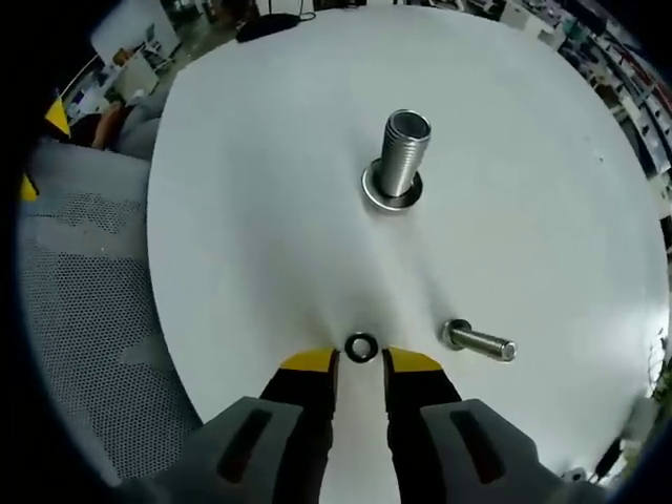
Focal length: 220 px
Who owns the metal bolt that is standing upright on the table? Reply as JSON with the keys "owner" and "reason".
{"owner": null, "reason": "The photo can't show who owns the bolt."}
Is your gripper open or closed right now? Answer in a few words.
It's open.
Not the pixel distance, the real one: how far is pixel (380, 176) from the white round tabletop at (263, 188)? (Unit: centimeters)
8.5 cm
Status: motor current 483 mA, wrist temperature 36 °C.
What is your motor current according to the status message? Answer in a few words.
483 mA.
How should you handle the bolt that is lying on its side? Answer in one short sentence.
Grip it gently across its shaft, since it could roll on the smooth table.
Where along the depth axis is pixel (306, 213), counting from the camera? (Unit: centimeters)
14.2 cm
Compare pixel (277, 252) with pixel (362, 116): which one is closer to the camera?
pixel (277, 252)
